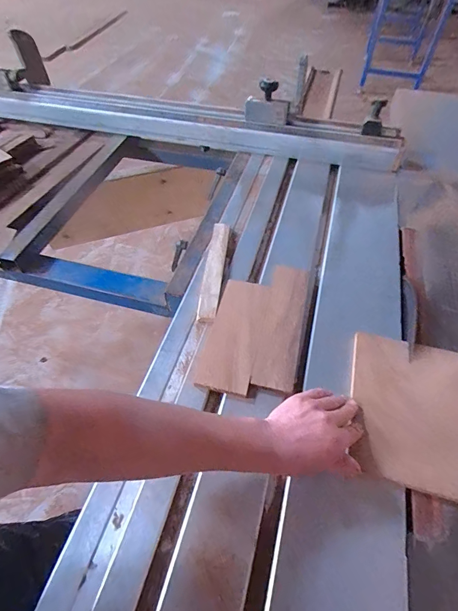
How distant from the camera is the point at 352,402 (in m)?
0.468

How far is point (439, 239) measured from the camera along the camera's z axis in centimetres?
69.1

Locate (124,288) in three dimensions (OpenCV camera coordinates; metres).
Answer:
(-0.203, -0.034, 0.659)

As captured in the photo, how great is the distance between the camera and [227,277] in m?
0.623

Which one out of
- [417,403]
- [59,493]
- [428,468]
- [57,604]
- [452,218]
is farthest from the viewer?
[59,493]

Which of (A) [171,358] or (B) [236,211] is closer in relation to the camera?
(A) [171,358]

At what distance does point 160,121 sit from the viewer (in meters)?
0.920

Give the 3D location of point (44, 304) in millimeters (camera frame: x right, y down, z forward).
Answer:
(-835, -7, 1536)

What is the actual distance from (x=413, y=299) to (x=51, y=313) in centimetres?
146.5

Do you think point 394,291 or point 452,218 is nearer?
point 394,291

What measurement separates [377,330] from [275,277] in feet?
0.644

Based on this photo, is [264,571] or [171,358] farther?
[171,358]

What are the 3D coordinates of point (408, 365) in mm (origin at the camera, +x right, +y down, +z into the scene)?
(269, 89, 507)

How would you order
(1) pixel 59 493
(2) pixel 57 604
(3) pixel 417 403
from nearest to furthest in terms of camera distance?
(2) pixel 57 604
(3) pixel 417 403
(1) pixel 59 493

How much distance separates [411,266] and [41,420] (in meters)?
0.646

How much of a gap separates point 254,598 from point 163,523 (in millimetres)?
125

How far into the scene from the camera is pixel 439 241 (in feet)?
2.250

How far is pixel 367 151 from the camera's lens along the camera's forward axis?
2.760 ft

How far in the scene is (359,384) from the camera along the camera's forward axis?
49.1 cm

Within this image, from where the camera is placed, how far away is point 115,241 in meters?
1.807

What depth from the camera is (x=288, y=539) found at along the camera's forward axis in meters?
0.390

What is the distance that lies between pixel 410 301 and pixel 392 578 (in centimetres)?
40.1

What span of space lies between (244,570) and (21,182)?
94.7 centimetres
